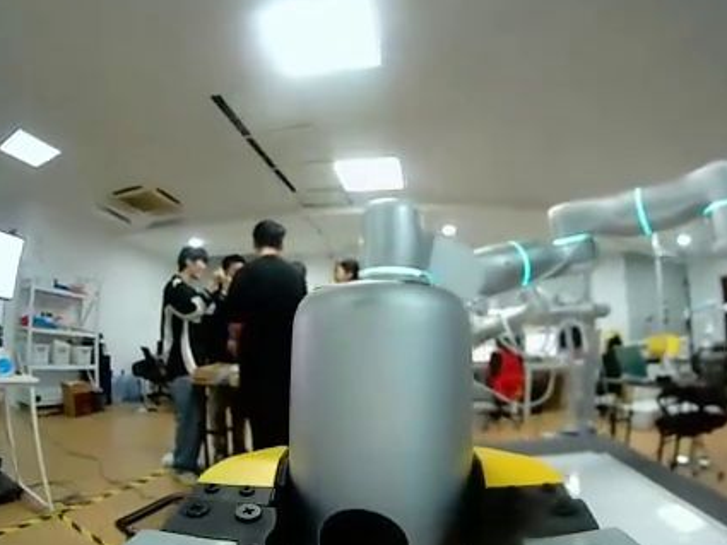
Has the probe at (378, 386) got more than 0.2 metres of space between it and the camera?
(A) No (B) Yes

A

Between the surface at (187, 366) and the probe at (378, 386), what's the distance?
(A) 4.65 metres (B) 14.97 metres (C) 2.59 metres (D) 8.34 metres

C

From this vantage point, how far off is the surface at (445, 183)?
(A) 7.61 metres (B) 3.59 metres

B

